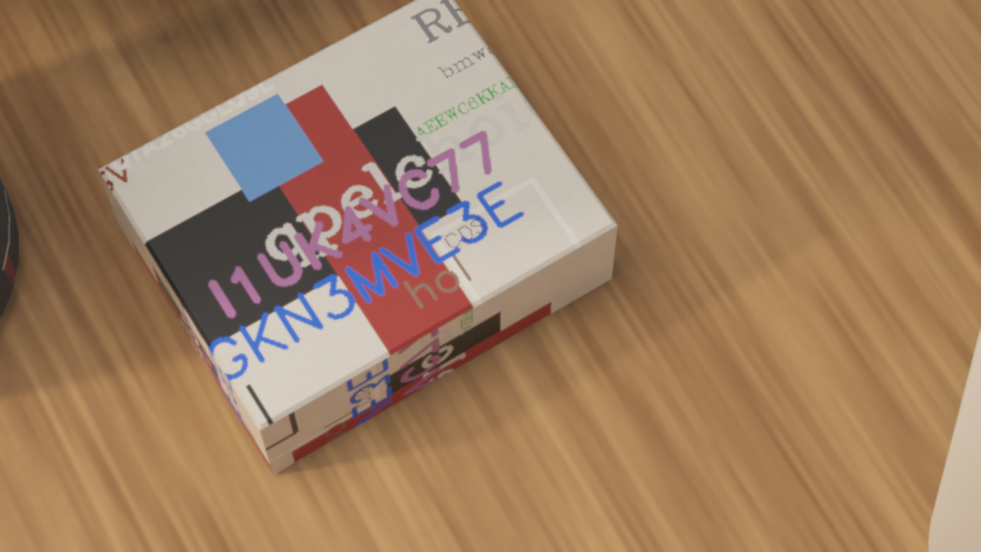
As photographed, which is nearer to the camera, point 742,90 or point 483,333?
point 483,333

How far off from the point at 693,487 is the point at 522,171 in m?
0.07

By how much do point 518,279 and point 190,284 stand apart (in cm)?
6.6

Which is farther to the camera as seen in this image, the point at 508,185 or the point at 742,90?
the point at 742,90

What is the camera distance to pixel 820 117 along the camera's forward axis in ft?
1.55

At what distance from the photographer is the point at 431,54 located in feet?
1.47

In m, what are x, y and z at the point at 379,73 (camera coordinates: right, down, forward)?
(-0.024, -0.043, 0.446)

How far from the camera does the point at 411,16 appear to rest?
452 mm

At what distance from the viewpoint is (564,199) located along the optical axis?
43.3 centimetres

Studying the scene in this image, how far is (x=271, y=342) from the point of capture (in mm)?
421

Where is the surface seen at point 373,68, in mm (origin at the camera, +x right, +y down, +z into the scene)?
(-25, -44, 447)

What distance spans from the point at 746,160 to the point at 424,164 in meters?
0.08

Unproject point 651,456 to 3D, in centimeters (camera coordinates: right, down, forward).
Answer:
(3.4, 3.8, 44.0)

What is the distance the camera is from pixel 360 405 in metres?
0.43

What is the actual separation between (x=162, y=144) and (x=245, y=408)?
62 millimetres

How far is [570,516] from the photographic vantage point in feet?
1.43

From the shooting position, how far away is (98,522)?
434 mm

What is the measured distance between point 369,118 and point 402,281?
0.04 m

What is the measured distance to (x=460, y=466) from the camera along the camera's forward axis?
17.28 inches

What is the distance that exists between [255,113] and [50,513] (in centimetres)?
9.3
